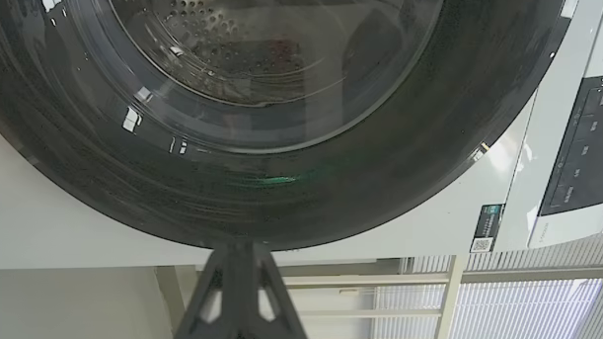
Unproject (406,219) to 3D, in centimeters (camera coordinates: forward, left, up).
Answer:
(48.4, -10.3, -5.0)

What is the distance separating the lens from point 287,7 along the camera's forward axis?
1.305 ft

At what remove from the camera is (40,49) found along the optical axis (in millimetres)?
350

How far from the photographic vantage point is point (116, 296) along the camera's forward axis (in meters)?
1.189

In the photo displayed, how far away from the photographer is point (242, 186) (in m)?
0.423

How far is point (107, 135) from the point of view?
389 mm

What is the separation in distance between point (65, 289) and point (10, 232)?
490 millimetres

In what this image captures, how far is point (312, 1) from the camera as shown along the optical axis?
15.42 inches

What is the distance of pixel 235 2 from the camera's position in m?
0.400

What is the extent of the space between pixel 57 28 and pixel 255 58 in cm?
16.3

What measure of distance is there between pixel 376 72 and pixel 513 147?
5.76 inches

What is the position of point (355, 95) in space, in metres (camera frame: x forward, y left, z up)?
(0.406, -0.045, 0.061)

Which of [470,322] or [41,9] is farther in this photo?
[470,322]

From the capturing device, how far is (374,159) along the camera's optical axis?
16.21 inches

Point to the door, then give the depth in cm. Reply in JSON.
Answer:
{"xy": [18, 105], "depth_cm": 36.2}

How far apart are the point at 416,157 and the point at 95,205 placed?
0.926ft

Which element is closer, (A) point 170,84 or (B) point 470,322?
(A) point 170,84

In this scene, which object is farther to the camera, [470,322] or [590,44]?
[470,322]
